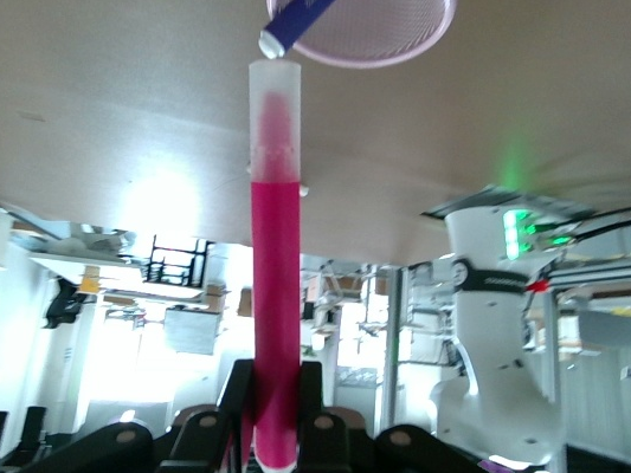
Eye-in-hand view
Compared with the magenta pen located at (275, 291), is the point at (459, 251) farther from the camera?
Yes.
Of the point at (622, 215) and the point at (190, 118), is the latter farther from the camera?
No.
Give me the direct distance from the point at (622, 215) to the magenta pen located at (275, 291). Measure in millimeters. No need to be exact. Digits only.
833
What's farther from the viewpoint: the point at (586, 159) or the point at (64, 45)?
point at (586, 159)
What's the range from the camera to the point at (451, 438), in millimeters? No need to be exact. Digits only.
732
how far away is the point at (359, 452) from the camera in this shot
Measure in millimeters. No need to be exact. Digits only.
114
